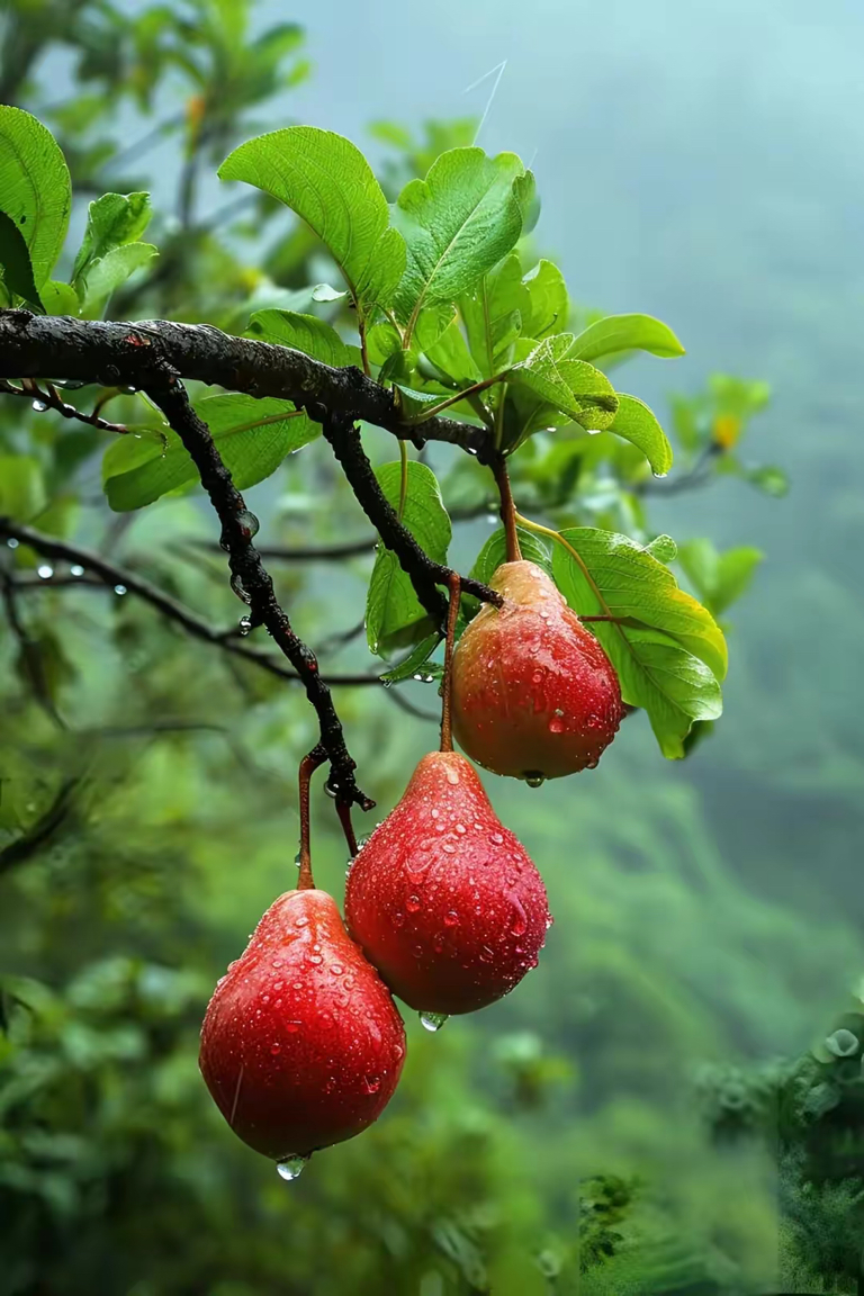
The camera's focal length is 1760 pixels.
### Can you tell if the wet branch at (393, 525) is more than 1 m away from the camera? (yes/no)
No

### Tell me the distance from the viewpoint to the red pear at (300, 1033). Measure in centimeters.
52.8 cm

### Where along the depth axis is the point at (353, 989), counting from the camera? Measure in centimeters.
54.3 cm

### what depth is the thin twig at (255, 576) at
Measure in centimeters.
57.7 cm

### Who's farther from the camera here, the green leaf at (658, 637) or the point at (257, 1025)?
The green leaf at (658, 637)

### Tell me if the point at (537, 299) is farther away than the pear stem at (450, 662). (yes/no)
Yes

